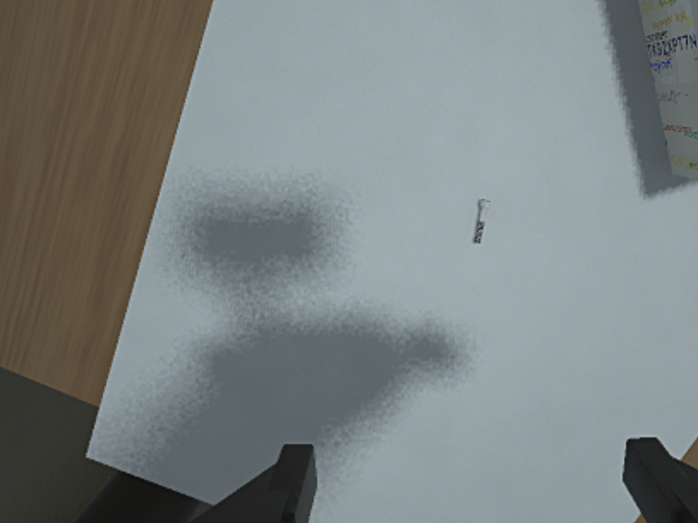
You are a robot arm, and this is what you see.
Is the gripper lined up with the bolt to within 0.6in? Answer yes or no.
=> No.
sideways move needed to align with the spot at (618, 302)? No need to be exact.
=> Should be 4in right.
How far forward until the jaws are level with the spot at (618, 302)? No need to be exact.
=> Around 5in forward.
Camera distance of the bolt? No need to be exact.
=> The camera is 9in from the bolt.
